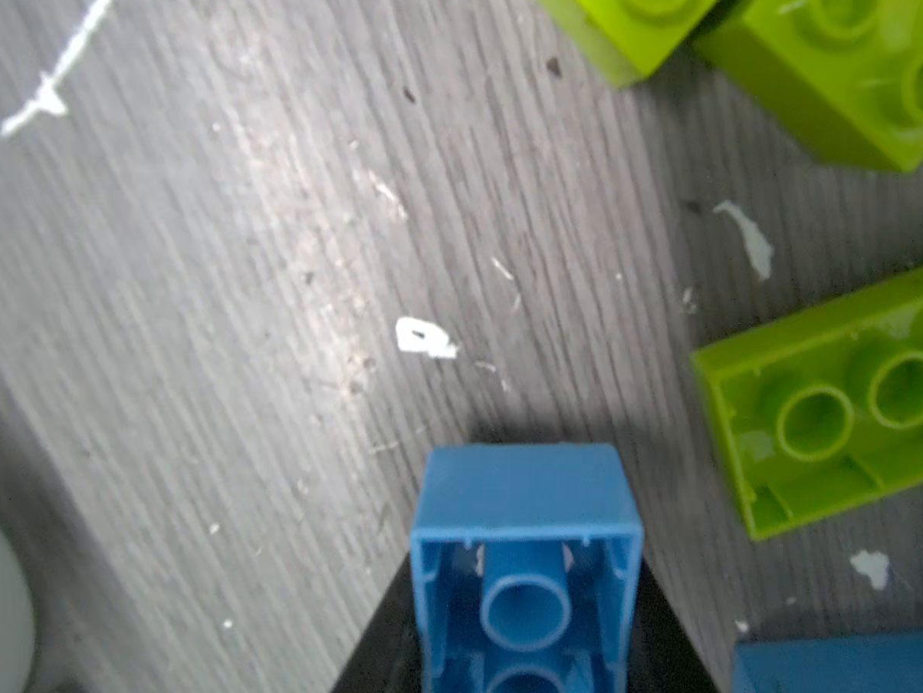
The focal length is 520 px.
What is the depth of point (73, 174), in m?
0.084
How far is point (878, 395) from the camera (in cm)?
9.0
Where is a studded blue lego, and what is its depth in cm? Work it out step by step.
Location: (549, 582)
Endpoints: (414, 589), (636, 589)
Size in pixels = 636 − 414 = 222 px
Real size ≈ 2.9 cm
Depth = focal length × real size ÷ size in pixels = 520 × 2.9 ÷ 222 = 6.8 cm
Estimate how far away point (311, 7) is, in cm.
8.0
